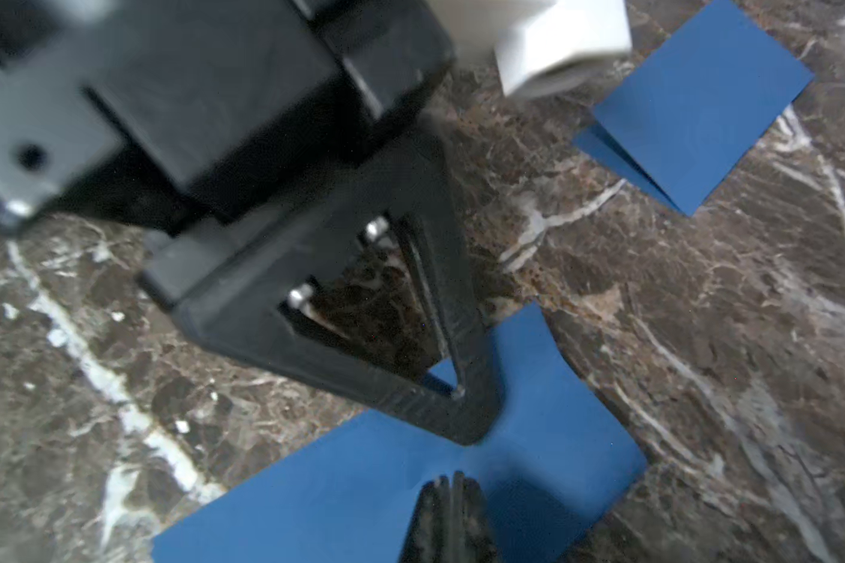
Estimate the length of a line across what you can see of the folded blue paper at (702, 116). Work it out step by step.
Real size ≈ 6.0 cm
Edges: (642, 63), (745, 154)
Size in the image = √((745 − 642)² + (154 − 63)²) = 137 px
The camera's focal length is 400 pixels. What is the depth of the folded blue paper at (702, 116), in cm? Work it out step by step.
Depth = focal length × real size / size in the image = 400 × 6.0 / 137 = 17.5 cm
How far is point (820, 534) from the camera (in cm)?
10.9
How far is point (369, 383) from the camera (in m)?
0.099
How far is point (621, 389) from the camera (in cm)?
13.2
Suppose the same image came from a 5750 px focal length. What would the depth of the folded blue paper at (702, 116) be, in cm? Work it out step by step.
Depth = focal length × real size / size in the image = 5750 × 6.0 / 137 = 251.8 cm
